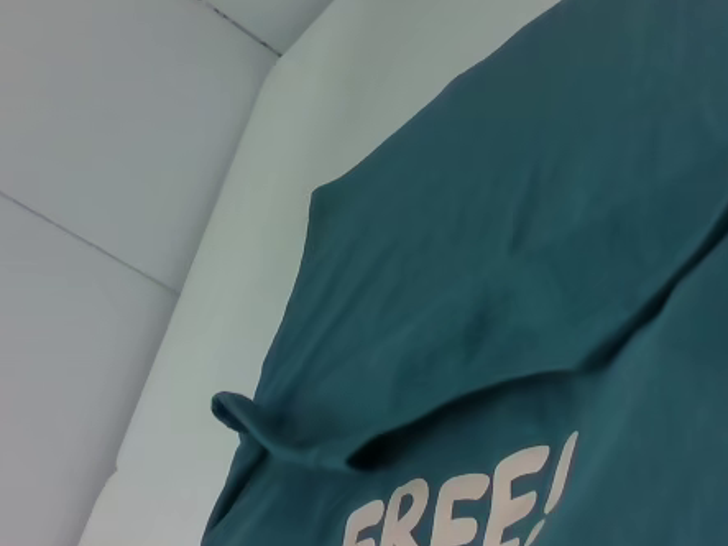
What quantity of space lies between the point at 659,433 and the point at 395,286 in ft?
0.92

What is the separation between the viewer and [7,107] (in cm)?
108.3

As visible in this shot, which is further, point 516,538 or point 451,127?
point 451,127

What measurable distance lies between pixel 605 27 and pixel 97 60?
0.75 meters

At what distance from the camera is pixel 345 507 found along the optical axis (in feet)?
1.77

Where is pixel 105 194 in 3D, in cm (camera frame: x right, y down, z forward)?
(-29.4, -8.9, 112.2)

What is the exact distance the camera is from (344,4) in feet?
3.86

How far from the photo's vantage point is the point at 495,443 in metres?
0.46

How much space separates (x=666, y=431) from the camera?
1.210 feet

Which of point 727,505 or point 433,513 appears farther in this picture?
point 433,513

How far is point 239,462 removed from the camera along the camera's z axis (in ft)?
2.23

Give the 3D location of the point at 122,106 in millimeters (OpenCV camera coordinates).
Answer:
(-287, -198, 1168)

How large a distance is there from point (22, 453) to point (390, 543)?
23.52 inches

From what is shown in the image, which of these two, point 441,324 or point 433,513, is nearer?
point 433,513

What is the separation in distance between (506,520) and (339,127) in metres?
0.57

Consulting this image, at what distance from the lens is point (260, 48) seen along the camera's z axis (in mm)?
1310

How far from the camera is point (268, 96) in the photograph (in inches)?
49.40

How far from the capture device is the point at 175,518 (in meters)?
0.76

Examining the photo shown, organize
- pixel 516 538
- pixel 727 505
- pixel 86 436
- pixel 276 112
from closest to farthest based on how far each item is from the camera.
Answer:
1. pixel 727 505
2. pixel 516 538
3. pixel 86 436
4. pixel 276 112

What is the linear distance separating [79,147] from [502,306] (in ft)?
2.44

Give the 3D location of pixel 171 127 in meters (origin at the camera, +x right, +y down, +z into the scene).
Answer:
(-0.235, -0.178, 1.201)

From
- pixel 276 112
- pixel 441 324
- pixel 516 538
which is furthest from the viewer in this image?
pixel 276 112

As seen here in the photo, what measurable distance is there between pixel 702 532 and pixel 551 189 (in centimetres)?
24.1
